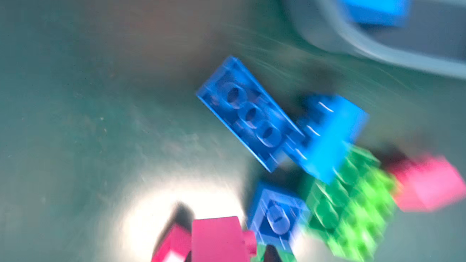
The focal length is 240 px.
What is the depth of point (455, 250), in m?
0.220
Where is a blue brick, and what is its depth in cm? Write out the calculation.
Location: (231, 93)
Edges: (214, 73), (284, 147)
Span in the image = √((284 - 214)² + (147 - 73)²) = 102 px
Physical span ≈ 6.5 cm
Depth = focal length · physical span / span in the image = 240 · 6.5 / 102 = 15.3 cm
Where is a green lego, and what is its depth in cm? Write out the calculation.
Location: (351, 206)
Edges: (327, 245), (368, 151)
Span in the image = √((368 - 327)² + (245 - 151)²) = 103 px
Physical span ≈ 7.2 cm
Depth = focal length · physical span / span in the image = 240 · 7.2 / 103 = 16.8 cm
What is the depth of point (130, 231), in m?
0.178
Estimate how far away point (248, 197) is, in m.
0.185
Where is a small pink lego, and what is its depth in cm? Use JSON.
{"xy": [431, 185], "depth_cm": 16.8}
